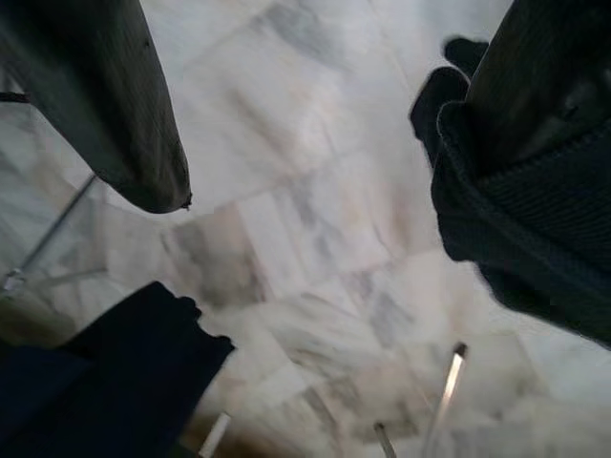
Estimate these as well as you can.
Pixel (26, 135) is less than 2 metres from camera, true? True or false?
True.
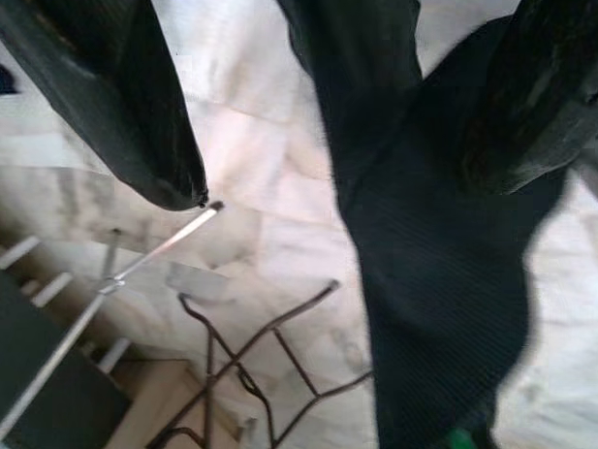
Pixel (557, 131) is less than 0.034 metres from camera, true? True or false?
False.
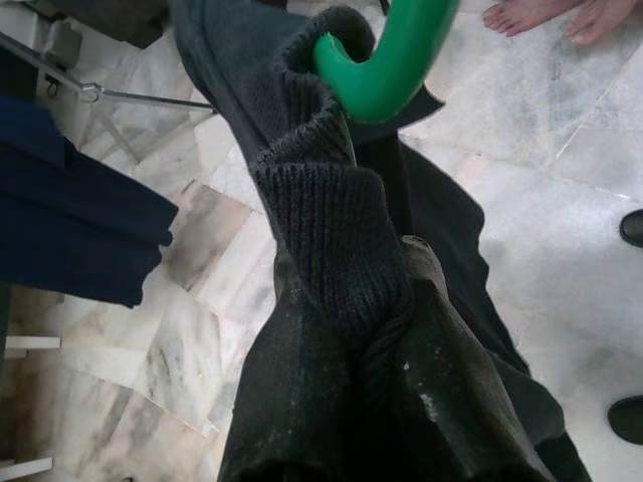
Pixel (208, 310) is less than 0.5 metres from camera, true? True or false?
False.
